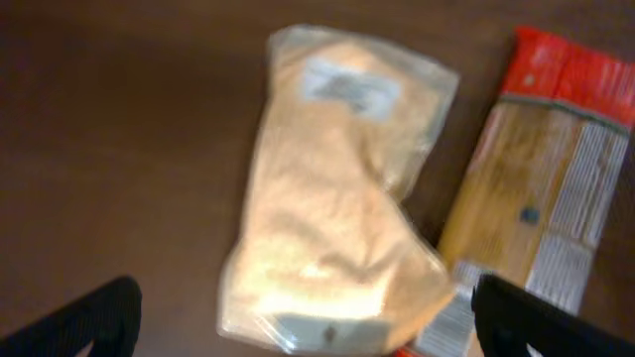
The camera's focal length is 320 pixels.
Is 6 cm more than the distance from the fingertips to the bag located at <337, 199>?
Answer: no
Tell me how much farther the gripper must advance to line up with the pasta pack located at <556, 188>.
Answer: 11.1 cm along the approach axis.
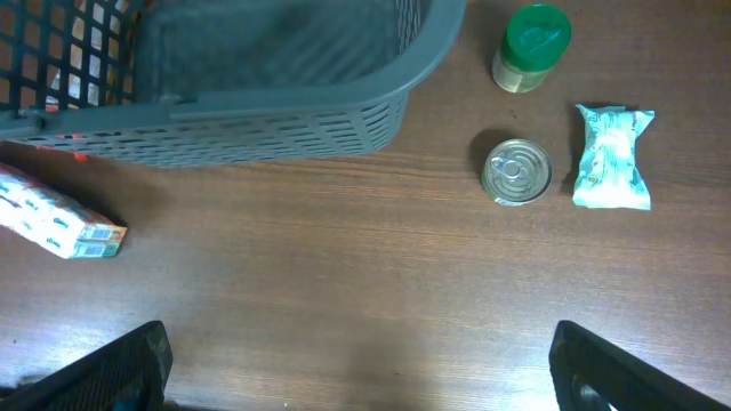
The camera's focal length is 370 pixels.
Is 81 cm more than the distance from the fingertips to the pale green packet located at <611, 158>?
Answer: yes
Tell me how much farther the gripper must advance to line up with the tin can located at <517, 172>.
Answer: 33.6 cm along the approach axis.
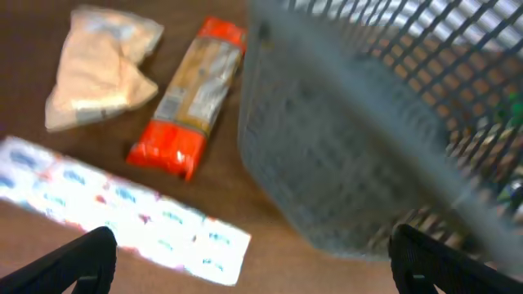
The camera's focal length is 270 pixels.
Is 50 cm more than the distance from the fingertips to the long white pack located at <122, 217>?
Answer: yes
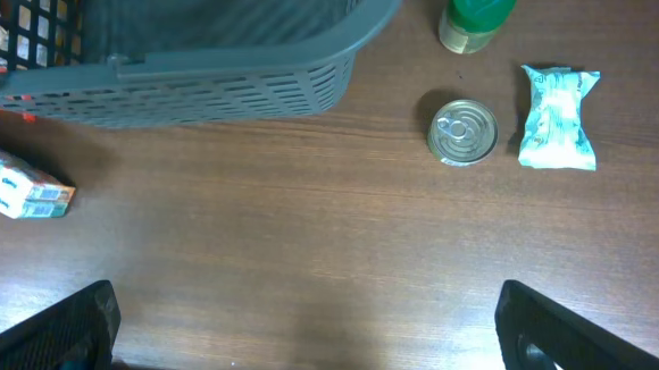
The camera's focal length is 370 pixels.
Is 90 cm more than the distance from the fingertips to the tin can located at <463, 132>?
Answer: yes
